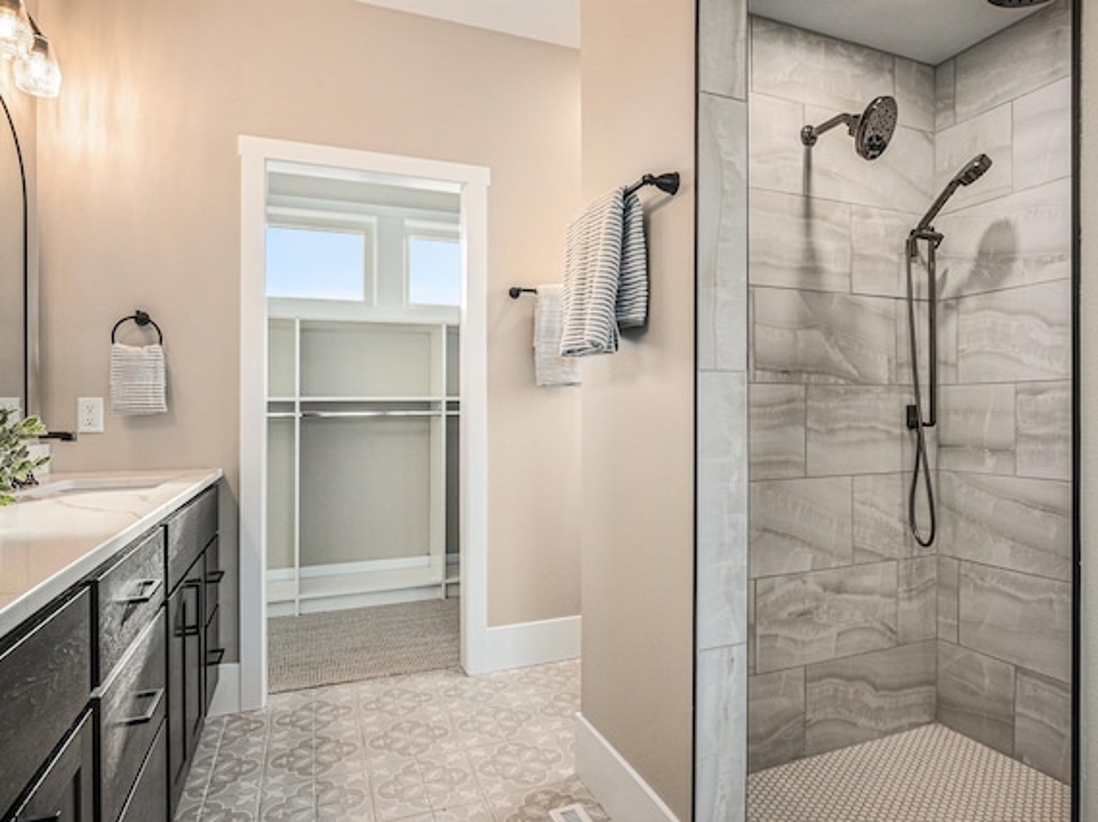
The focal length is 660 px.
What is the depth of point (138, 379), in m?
2.36
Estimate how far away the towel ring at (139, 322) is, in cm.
242.4
